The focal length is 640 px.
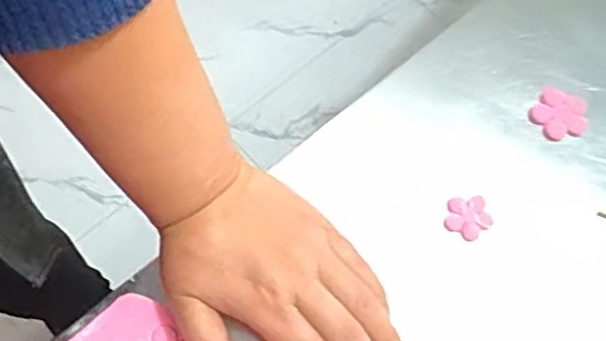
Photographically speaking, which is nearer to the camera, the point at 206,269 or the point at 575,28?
the point at 206,269

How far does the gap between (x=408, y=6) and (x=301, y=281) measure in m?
1.210

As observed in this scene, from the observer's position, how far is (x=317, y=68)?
139.3cm

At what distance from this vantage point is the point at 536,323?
0.397m

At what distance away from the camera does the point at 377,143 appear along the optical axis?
0.415m

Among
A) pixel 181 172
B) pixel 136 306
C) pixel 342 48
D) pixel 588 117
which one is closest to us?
pixel 181 172

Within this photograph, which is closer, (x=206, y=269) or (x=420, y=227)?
(x=206, y=269)

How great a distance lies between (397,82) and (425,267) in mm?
121

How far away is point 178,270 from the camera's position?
32.3 cm

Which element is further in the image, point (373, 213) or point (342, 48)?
point (342, 48)

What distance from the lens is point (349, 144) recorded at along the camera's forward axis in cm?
41.7

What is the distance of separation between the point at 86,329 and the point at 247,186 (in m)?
0.117

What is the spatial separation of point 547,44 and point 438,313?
191mm

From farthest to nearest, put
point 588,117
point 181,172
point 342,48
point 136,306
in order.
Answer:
1. point 342,48
2. point 588,117
3. point 136,306
4. point 181,172

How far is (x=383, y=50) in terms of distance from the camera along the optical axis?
138.9cm

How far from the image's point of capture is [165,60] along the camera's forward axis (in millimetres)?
279

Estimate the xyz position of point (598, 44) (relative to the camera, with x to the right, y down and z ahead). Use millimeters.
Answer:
(197, -84, 426)

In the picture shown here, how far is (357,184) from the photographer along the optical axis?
414 mm

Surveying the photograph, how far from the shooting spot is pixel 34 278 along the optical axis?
447mm

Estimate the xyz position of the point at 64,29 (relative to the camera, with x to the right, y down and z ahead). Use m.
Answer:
(-0.084, -0.050, 0.229)

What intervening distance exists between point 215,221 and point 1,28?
0.139 m

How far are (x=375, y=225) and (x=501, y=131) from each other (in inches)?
3.92

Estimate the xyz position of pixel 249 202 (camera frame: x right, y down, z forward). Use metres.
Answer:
(-0.028, 0.017, 0.338)
